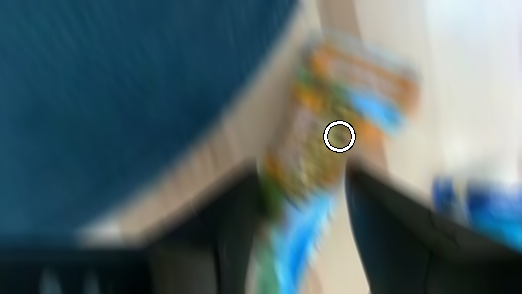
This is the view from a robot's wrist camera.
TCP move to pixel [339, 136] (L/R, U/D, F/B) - 0.9 cm to the right, then 1.9 cm up, then 0.6 cm back
